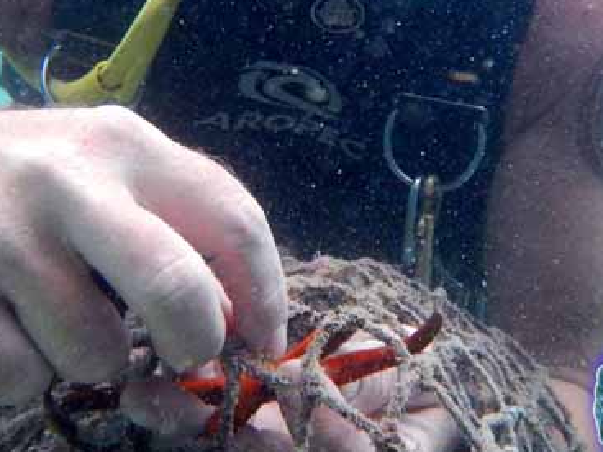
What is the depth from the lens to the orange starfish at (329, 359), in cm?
30.3
